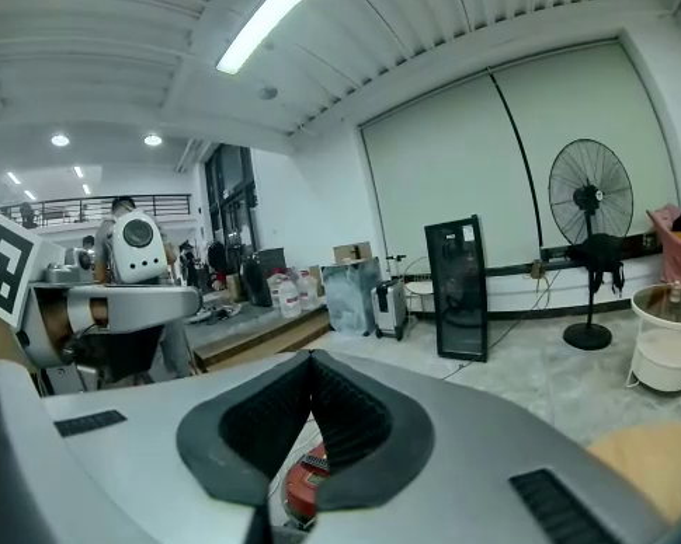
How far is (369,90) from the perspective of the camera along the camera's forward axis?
2.019 meters

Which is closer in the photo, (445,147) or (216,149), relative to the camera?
(445,147)

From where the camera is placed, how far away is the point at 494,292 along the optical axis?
191.7cm

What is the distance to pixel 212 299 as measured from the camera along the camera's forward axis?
403.4cm

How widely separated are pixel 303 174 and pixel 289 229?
96.2 cm

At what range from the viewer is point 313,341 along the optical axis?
2.366 metres

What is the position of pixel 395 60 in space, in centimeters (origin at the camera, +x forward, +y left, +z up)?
(167.6, -70.3, 232.4)

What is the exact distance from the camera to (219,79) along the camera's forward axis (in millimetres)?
1381

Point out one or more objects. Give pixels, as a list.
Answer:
- vacuum cleaner (302, 480)

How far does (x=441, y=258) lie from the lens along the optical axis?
1494 millimetres

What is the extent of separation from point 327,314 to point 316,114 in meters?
2.870

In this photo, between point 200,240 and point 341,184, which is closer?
point 341,184

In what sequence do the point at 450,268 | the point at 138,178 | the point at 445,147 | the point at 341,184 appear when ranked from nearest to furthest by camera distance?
1. the point at 450,268
2. the point at 445,147
3. the point at 341,184
4. the point at 138,178

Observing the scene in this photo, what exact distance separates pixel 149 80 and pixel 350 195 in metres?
2.657

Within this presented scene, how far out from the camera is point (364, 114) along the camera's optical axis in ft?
7.436

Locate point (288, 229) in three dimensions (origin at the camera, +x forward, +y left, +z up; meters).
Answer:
(3.484, 0.888, 0.732)

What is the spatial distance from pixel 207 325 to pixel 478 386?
9.361 feet

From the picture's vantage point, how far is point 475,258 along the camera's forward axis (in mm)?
1349
